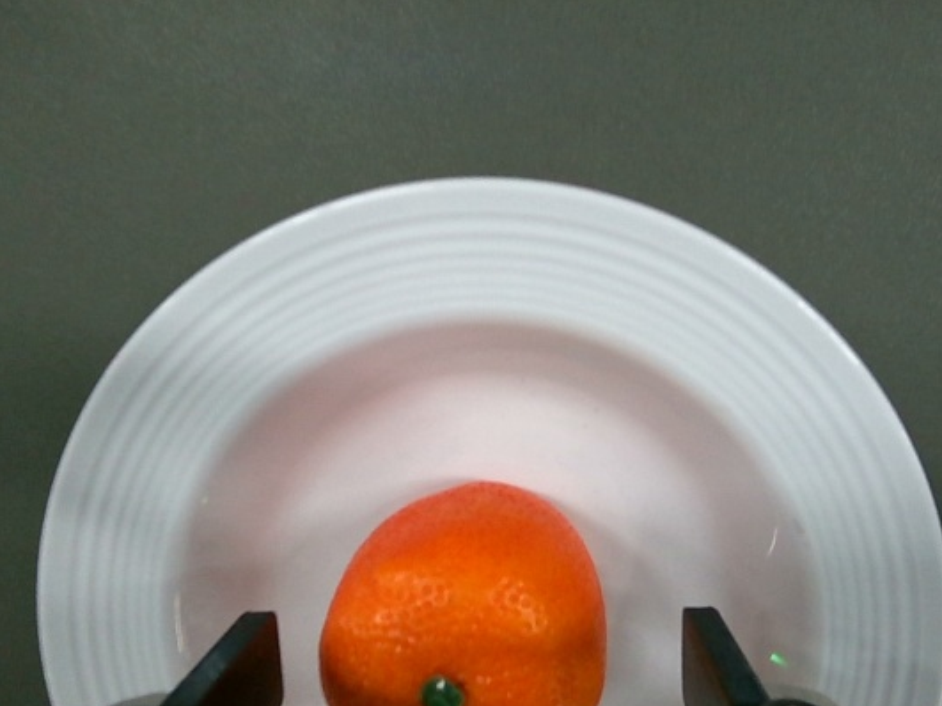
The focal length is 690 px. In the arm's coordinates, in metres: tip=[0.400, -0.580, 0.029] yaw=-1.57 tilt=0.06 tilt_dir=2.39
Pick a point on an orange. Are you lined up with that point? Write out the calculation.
Orange: at (463, 634)
Where the gripper would land: (483, 654)
Gap right in the image ≈ 0.000 m
Gap up in the image ≈ 0.020 m
Image right, in the arm's axes = (cos(yaw), sin(yaw)) = (cos(-1.57), sin(-1.57)) = (0.001, -1.000)
Image up, in the arm's axes = (-sin(yaw), cos(yaw)) = (1.000, 0.001)
Move = gap right × image right + gap up × image up = 0.000 × (0.001, -1.000) + 0.020 × (1.000, 0.001) = (0.020, 0.000) m
New position = tip + move = (0.400, -0.580) + (0.020, 0.000) = (0.420, -0.580) m
Length of the move = √(0.020² + 0.000²) = 0.02000 m
Lined up (within 0.02 m)? 0.02000 ≥ 0.02, so no
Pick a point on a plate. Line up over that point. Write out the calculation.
Plate: at (408, 341)
Where the gripper would land: (483, 654)
Gap right in the image ≈ -0.017 m
Gap up in the image ≈ 0.075 m
Image right, in the arm's axes = (cos(yaw), sin(yaw)) = (cos(-1.57), sin(-1.57)) = (0.001, -1.000)
Image up, in the arm's axes = (-sin(yaw), cos(yaw)) = (1.000, 0.001)
Move = gap right × image right + gap up × image up = -0.017 × (0.001, -1.000) + 0.075 × (1.000, 0.001) = (0.075, 0.017) m
New position = tip + move = (0.400, -0.580) + (0.075, 0.017) = (0.475, -0.563) m
Length of the move = √(0.075² + 0.017²) = 0.077 m
Already lined up (within 0.02 m)? 0.077 ≥ 0.02, so no
